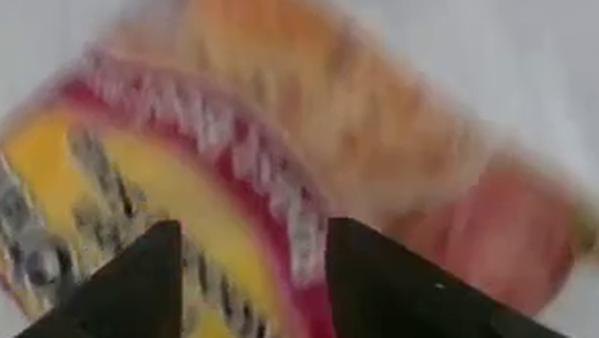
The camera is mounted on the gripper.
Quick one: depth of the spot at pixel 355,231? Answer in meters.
0.10
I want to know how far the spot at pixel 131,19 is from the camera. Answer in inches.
6
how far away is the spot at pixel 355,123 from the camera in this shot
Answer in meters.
0.14
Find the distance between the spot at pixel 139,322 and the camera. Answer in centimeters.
7
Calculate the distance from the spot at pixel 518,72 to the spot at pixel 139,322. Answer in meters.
0.14
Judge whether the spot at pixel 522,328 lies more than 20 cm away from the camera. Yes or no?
no
